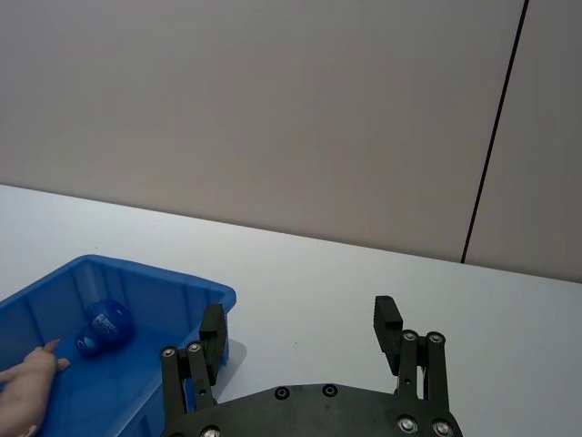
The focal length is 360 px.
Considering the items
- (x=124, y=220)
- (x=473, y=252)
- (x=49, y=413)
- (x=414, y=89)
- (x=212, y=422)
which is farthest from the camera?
(x=124, y=220)

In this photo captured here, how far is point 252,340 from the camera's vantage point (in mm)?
361

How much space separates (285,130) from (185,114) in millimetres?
161

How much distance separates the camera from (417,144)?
1.513 feet

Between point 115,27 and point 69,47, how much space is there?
0.319 feet

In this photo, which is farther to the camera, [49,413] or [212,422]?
[49,413]

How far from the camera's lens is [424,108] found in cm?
44.2

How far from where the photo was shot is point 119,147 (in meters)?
0.61

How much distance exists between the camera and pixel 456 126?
43.9 centimetres

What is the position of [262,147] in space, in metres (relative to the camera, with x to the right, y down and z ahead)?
(-0.039, -0.105, 0.529)

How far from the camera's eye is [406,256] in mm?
510

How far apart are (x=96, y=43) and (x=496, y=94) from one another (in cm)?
56.1

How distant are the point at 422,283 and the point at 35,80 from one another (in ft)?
2.28

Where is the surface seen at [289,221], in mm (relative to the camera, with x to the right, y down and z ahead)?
(1, 4, 566)

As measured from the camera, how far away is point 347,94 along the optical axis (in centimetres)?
46.2

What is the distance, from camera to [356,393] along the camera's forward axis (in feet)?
0.35

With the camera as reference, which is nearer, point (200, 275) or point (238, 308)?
point (238, 308)

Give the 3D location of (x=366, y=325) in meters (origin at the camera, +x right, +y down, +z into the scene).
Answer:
(0.084, 0.114, 0.384)

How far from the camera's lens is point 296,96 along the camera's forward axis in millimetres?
483

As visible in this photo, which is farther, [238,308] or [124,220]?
[124,220]

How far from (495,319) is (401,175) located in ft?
0.68

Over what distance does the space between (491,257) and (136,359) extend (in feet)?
1.50

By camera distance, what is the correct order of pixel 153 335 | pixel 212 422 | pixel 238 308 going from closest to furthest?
pixel 212 422
pixel 153 335
pixel 238 308
